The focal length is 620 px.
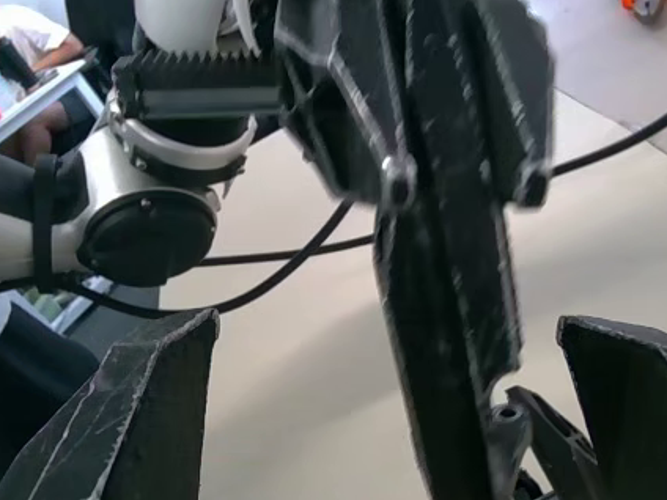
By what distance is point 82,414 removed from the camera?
0.222ft

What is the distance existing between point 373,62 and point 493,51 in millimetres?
17

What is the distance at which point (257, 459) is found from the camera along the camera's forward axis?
348mm

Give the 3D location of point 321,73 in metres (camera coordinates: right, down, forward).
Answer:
(-0.002, -0.026, 0.091)

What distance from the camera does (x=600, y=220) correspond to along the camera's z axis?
0.360 metres

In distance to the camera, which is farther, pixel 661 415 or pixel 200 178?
pixel 200 178

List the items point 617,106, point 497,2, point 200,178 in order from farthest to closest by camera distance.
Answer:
point 617,106 → point 200,178 → point 497,2

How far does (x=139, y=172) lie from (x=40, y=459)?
0.734 ft

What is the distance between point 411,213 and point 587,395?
4.2 cm

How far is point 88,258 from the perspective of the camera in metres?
0.279

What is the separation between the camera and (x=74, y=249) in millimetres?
279

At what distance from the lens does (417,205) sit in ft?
0.256

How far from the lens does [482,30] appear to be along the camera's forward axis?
0.088 m

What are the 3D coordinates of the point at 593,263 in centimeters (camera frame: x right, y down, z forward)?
(14.5, 0.7, 33.8)

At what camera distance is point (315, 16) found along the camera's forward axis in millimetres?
100

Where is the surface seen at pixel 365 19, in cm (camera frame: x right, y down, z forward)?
(0.5, -3.5, 9.3)

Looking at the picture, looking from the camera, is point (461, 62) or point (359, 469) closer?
point (461, 62)

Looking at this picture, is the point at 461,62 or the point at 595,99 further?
the point at 595,99

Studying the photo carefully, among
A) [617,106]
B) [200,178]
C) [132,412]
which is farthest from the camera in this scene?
[617,106]

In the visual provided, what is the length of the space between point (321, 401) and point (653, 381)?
29.9 cm

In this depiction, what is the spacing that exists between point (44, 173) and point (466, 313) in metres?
0.253

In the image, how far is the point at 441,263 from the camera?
7.9 cm
